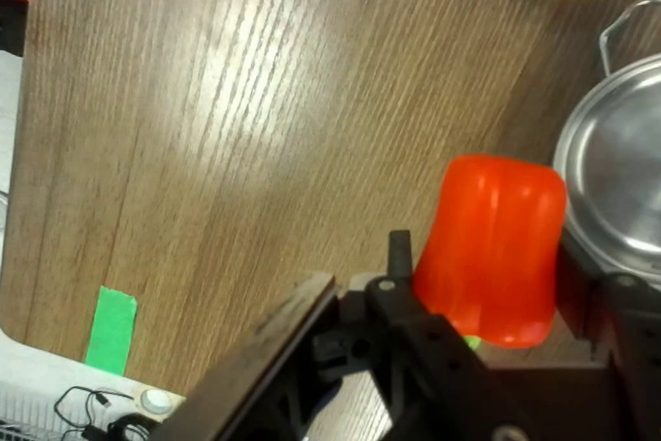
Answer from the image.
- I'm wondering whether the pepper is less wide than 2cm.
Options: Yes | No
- No
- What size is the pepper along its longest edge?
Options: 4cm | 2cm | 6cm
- 6cm
